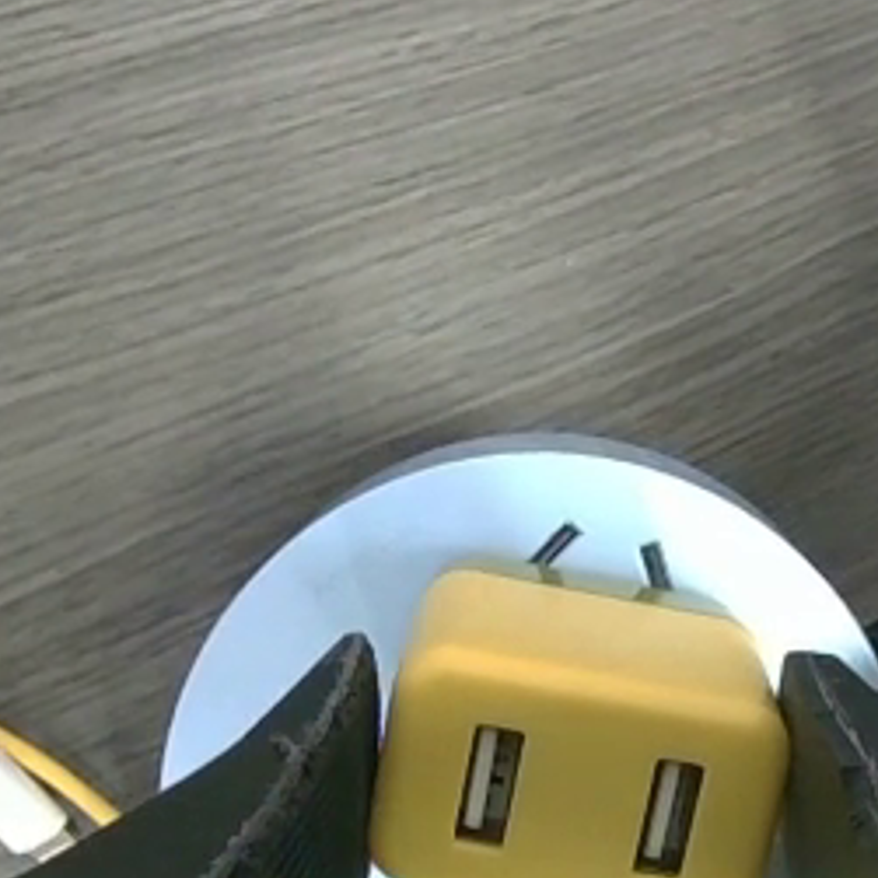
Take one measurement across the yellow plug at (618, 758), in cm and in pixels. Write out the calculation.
Actual size ≈ 3.9 cm
Edges: (395, 714), (779, 791)
Size in the image = √((779 − 395)² + (791 − 714)²) = 392 px
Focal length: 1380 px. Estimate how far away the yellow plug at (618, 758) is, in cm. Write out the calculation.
Distance from the camera = focal length × actual size ÷ size in the image = 1380 × 3.9 ÷ 392 = 13.7 cm
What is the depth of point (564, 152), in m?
0.229
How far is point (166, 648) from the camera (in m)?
0.203
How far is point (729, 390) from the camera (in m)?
0.245
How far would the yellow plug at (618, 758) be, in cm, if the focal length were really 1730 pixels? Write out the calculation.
Distance from the camera = focal length × actual size ÷ size in the image = 1730 × 3.9 ÷ 392 = 17.2 cm
